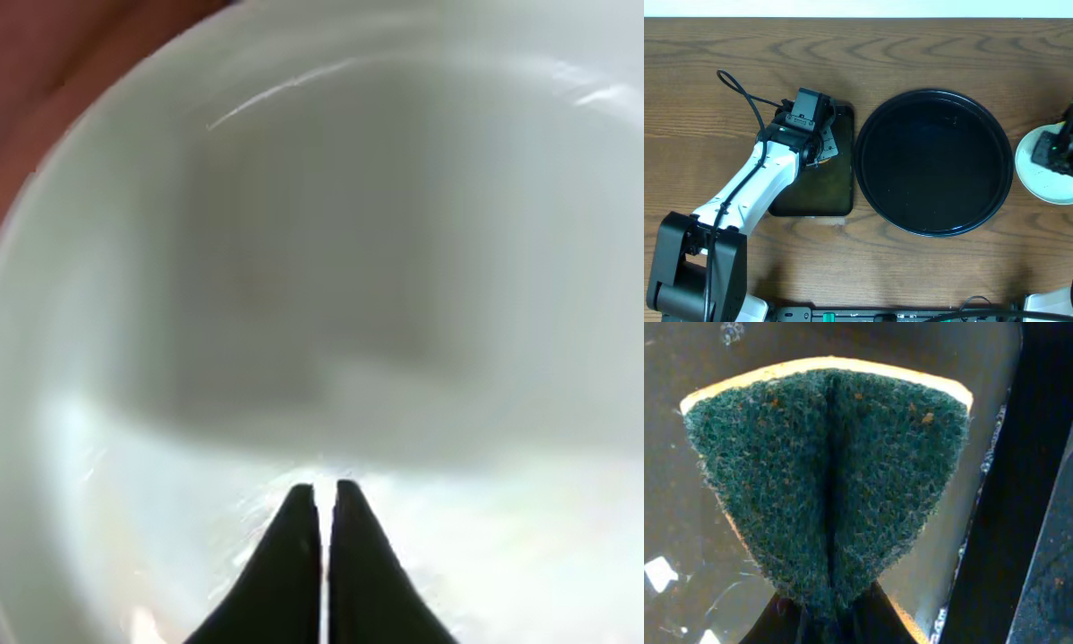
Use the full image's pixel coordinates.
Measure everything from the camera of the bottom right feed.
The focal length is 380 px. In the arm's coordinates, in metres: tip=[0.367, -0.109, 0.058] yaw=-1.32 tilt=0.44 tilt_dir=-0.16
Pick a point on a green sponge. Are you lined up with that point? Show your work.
Green sponge: at (826, 467)
Going straight down, the gripper lands at: (826, 579)
Error right in the image: about -0.003 m
Error up in the image: about 0.031 m
Image right, in the arm's axes = (cos(yaw), sin(yaw)) = (cos(-1.32), sin(-1.32)) = (0.248, -0.969)
Image up, in the arm's axes = (-sin(yaw), cos(yaw)) = (0.969, 0.248)
Move = error right * image right + error up * image up = -0.003 * (0.248, -0.969) + 0.031 * (0.969, 0.248) = (0.029, 0.011) m
Target = tip + move = (0.367, -0.109) + (0.029, 0.011) = (0.396, -0.098) m
Length of the move = sqrt(0.029^2 + 0.011^2) = 0.031 m
Lined up (within 0.02 m)? 0.031 >= 0.02, so no
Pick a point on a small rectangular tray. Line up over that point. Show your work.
Small rectangular tray: at (1053, 375)
Going straight down, the gripper lands at: (826, 579)
Error right in the image: about 0.096 m
Error up in the image: about 0.059 m
Image right, in the arm's axes = (cos(yaw), sin(yaw)) = (cos(-1.32), sin(-1.32)) = (0.248, -0.969)
Image up, in the arm's axes = (-sin(yaw), cos(yaw)) = (0.969, 0.248)
Move = error right * image right + error up * image up = 0.096 * (0.248, -0.969) + 0.059 * (0.969, 0.248) = (0.081, -0.078) m
Target = tip + move = (0.367, -0.109) + (0.081, -0.078) = (0.448, -0.187) m
Length of the move = sqrt(0.081^2 + (-0.078)^2) = 0.112 m
Lined up before moving (within 0.02 m)? 0.112 >= 0.02, so no
